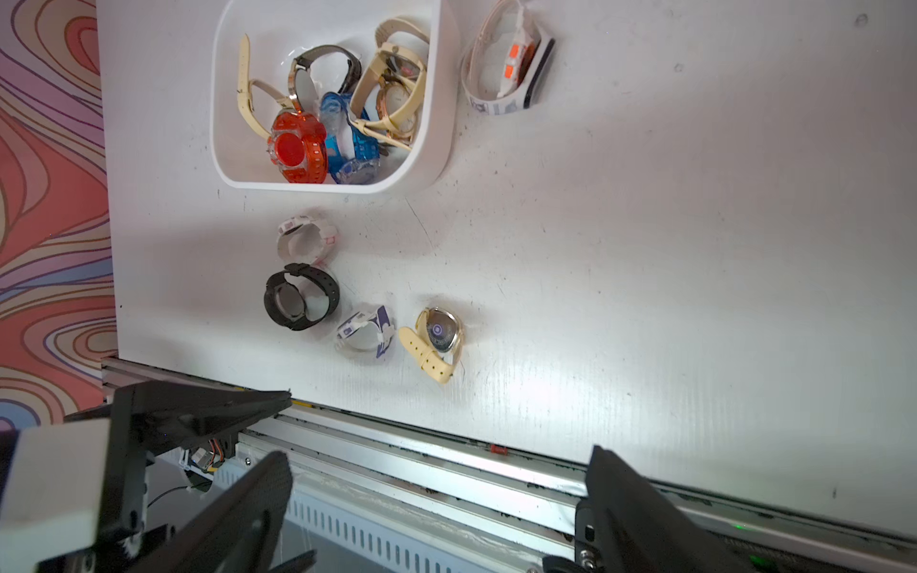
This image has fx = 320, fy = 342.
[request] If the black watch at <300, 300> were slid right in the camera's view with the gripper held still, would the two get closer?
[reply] yes
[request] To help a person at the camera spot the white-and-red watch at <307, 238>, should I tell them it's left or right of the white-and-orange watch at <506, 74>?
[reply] left
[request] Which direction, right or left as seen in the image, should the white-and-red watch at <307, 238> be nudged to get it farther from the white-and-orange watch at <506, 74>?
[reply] left
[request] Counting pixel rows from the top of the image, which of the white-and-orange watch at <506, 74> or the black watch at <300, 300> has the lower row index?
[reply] the white-and-orange watch
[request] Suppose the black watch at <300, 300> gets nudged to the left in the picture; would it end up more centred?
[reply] no
